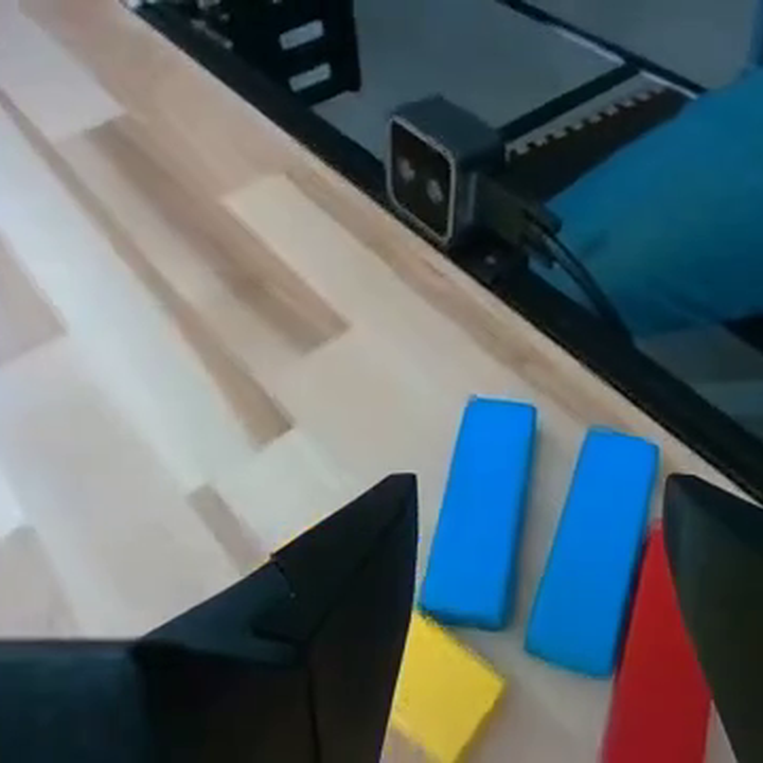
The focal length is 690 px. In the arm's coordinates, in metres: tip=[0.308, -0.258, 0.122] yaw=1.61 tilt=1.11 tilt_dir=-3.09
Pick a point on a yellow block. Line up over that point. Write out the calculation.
Yellow block: at (450, 687)
Going straight down, the gripper lands at: (534, 727)
Gap right in the picture ≈ -0.022 m
Gap up in the picture ≈ 0.005 m
Picture right, in the arm's axes = (cos(yaw), sin(yaw)) = (cos(1.61), sin(1.61)) = (-0.039, 0.999)
Picture up, in the arm's axes = (-sin(yaw), cos(yaw)) = (-0.999, -0.039)
Move = gap right × picture right + gap up × picture up = -0.022 × (-0.039, 0.999) + 0.005 × (-0.999, -0.039) = (-0.004, -0.022) m
Goal = tip + move = (0.308, -0.258) + (-0.004, -0.022) = (0.304, -0.280) m
Distance to move = √((-0.004)² + (-0.022)²) = 0.022 m
Lined up to begin with (within 0.02 m)? 0.022 ≥ 0.02, so no
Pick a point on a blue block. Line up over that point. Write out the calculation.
Blue block: at (573, 634)
Going straight down, the gripper lands at: (534, 727)
Gap right in the picture ≈ 0.012 m
Gap up in the picture ≈ 0.019 m
Picture right, in the arm's axes = (cos(yaw), sin(yaw)) = (cos(1.61), sin(1.61)) = (-0.039, 0.999)
Picture up, in the arm's axes = (-sin(yaw), cos(yaw)) = (-0.999, -0.039)
Move = gap right × picture right + gap up × picture up = 0.012 × (-0.039, 0.999) + 0.019 × (-0.999, -0.039) = (-0.019, 0.011) m
Goal = tip + move = (0.308, -0.258) + (-0.019, 0.011) = (0.289, -0.247) m
Distance to move = √((-0.019)² + 0.011²) = 0.022 m
Lined up to begin with (within 0.02 m)? 0.022 ≥ 0.02, so no
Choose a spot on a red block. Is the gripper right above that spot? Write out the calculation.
Red block: at (662, 698)
Going straight down, the gripper lands at: (534, 727)
Gap right in the picture ≈ 0.033 m
Gap up in the picture ≈ 0.003 m
Picture right, in the arm's axes = (cos(yaw), sin(yaw)) = (cos(1.61), sin(1.61)) = (-0.039, 0.999)
Picture up, in the arm's axes = (-sin(yaw), cos(yaw)) = (-0.999, -0.039)
Move = gap right × picture right + gap up × picture up = 0.033 × (-0.039, 0.999) + 0.003 × (-0.999, -0.039) = (-0.004, 0.033) m
Goal = tip + move = (0.308, -0.258) + (-0.004, 0.033) = (0.304, -0.225) m
Distance to move = √((-0.004)² + 0.033²) = 0.033 m
Lined up (within 0.02 m)? 0.033 ≥ 0.02, so no
